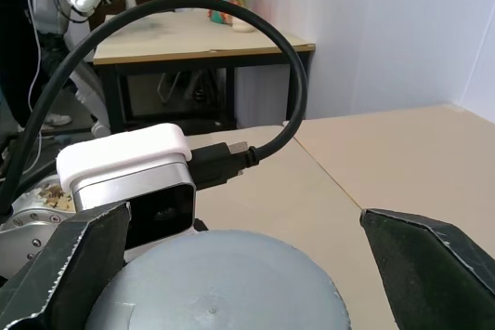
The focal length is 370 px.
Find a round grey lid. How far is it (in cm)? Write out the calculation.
Pixel: (236, 303)
Opposite edges: (88, 320), (345, 311)
Size in pixels = sqrt((345 - 88)**2 + (320 - 311)**2) = 257 px
True size ~ 4.9 cm
Distance from the camera = focal length * true size / size in pixels = 370 * 4.9 / 257 = 7.1 cm
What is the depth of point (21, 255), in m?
0.22
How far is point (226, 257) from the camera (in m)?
0.08
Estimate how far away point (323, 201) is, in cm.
47.2
